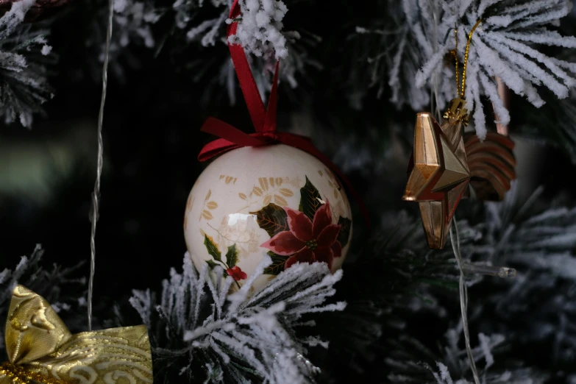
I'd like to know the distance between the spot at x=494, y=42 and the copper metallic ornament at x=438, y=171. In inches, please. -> 3.0 in
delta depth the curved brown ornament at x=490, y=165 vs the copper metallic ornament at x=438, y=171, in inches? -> 2.9 in
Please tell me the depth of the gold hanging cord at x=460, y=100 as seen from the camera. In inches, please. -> 12.9 in
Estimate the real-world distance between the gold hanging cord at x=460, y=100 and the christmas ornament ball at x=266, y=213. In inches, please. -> 4.3 in
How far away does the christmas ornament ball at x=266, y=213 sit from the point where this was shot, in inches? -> 12.7 in
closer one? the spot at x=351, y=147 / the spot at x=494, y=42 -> the spot at x=494, y=42
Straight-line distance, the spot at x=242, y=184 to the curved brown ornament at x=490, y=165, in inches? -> 5.6 in
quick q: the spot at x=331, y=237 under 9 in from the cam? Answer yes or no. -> no
